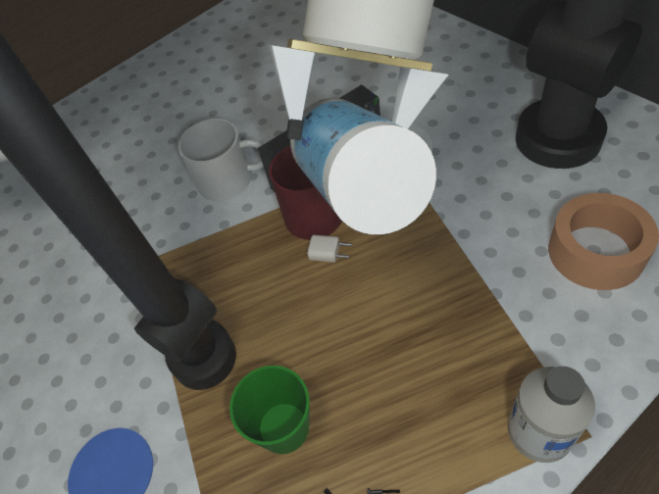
What's the spatial distance between the spot at (100, 212) and the bottle located at (365, 166)? 22.9 centimeters.
What's the spatial distance between the spot at (489, 265) and the mug located at (222, 170)? 37.9 centimeters.
What's the spatial distance between the spot at (259, 408) and the plug located at (326, 248)? 22.1 centimeters.
What's the spatial distance between the spot at (64, 334) and the spot at (559, 249)? 63.2 centimeters.
What's the spatial distance between the spot at (240, 448) and the spot at (274, 399)? 6.4 centimeters.
Report the depth value at the bottle located at (365, 166). 33.5 centimeters.
Assess if the mug located at (222, 170) is at a larger distance from the camera than the spot at (100, 212). Write 1 for yes and 0 for no. 1
